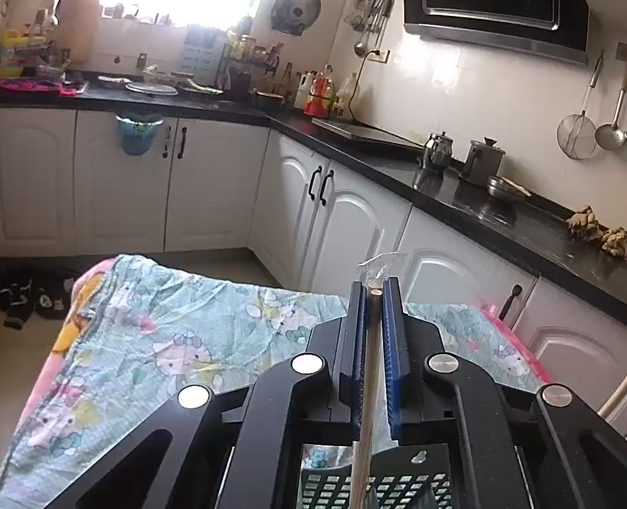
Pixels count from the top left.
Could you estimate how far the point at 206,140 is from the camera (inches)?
53.8

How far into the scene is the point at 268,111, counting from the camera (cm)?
158.6

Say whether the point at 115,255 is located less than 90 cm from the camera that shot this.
No.

